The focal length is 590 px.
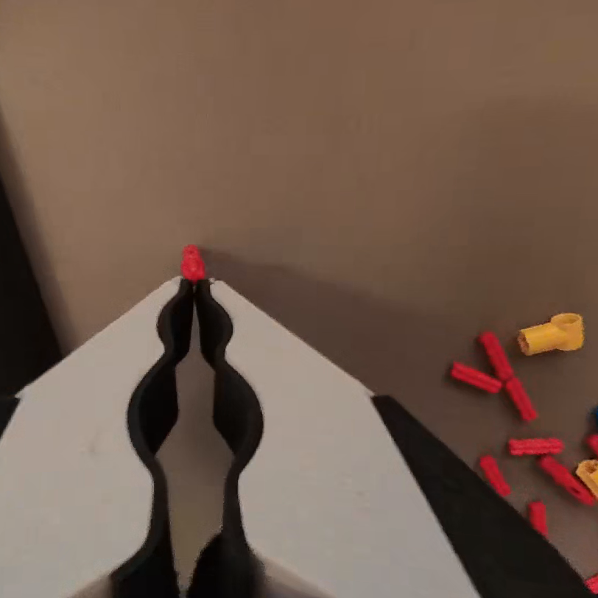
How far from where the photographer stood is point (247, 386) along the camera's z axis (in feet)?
0.32

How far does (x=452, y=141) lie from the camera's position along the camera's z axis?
0.16 metres

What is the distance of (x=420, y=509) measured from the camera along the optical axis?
7.8cm

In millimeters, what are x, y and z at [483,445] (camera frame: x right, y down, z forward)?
(55, 47, 193)

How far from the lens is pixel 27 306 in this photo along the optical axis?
14.7cm

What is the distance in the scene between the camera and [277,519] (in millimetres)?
73

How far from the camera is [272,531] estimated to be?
2.83 inches

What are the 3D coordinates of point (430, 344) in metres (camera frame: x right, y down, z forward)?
(0.036, 0.015, 0.180)

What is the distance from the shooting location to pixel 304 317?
0.562 feet

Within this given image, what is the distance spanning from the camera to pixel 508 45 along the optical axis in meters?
0.16

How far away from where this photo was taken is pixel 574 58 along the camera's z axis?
0.533 feet
